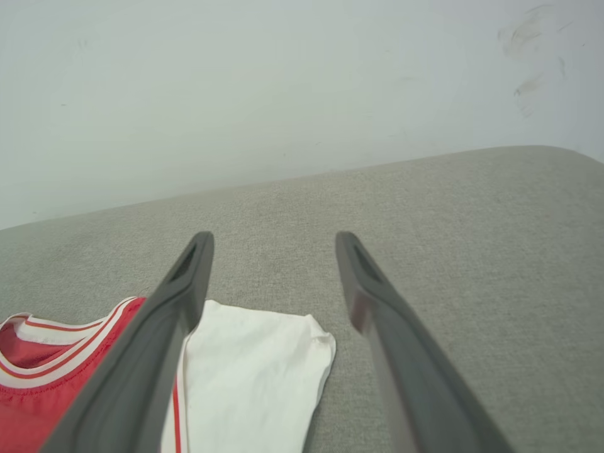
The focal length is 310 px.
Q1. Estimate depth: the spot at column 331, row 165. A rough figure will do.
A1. About 63cm.

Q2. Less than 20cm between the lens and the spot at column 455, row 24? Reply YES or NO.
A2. NO

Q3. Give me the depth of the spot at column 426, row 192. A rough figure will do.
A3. Somewhere near 37cm.

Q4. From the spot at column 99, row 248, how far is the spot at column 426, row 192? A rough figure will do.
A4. About 42cm.

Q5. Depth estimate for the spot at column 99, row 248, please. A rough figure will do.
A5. The camera is 38cm from the spot at column 99, row 248.

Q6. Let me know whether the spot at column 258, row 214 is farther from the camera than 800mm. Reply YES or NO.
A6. NO

